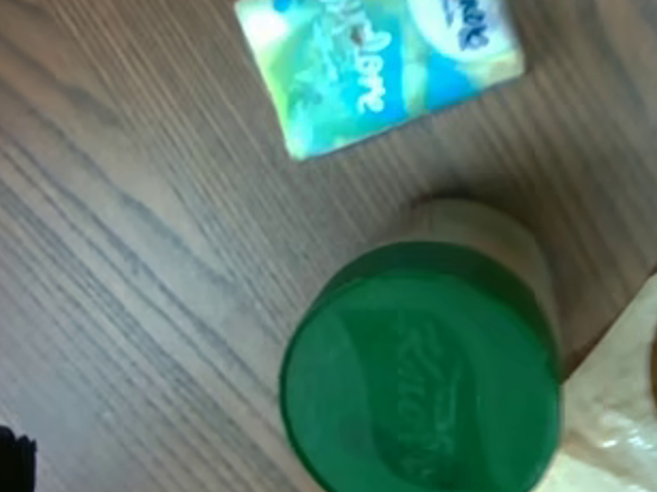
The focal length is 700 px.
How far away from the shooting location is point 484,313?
0.141 meters

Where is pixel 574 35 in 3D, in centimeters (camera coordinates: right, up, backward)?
(7.6, 6.5, -20.5)

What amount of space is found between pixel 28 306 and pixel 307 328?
17.8 cm

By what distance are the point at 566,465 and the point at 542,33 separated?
5.29 inches

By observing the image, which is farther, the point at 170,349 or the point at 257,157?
the point at 170,349

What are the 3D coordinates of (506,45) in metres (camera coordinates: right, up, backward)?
(0.049, 0.055, -0.186)

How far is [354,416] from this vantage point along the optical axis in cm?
15.2

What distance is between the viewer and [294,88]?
20.3 cm

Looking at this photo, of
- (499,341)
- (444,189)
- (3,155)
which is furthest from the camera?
(3,155)

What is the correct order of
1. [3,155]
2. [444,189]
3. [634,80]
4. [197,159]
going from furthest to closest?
[3,155] > [197,159] > [444,189] > [634,80]

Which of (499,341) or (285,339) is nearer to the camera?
(499,341)

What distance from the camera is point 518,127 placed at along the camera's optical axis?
0.711 feet

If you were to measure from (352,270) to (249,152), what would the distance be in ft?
0.318

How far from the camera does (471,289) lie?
0.465 ft

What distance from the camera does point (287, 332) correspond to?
259 mm

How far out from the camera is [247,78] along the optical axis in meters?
0.239

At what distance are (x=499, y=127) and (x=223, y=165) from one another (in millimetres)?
97

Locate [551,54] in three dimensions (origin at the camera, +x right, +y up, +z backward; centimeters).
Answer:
(7.0, 6.0, -20.9)

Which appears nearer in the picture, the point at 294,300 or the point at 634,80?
the point at 634,80

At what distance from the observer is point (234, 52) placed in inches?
9.35

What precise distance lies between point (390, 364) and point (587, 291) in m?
0.105

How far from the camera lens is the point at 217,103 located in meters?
0.244

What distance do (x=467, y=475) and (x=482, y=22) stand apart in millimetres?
117
